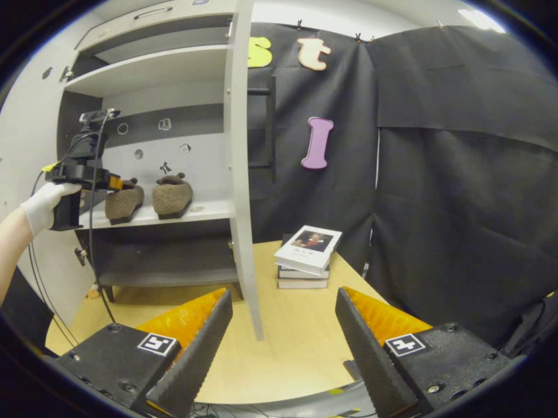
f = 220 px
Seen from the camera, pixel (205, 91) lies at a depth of 586 millimetres.
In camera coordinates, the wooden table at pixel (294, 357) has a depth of 362 millimetres.
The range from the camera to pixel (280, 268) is 638 millimetres.
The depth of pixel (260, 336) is 311 millimetres.
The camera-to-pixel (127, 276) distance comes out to 447 millimetres.
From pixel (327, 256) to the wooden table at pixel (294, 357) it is 382 millimetres.
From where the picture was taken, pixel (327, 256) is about 656 millimetres away.
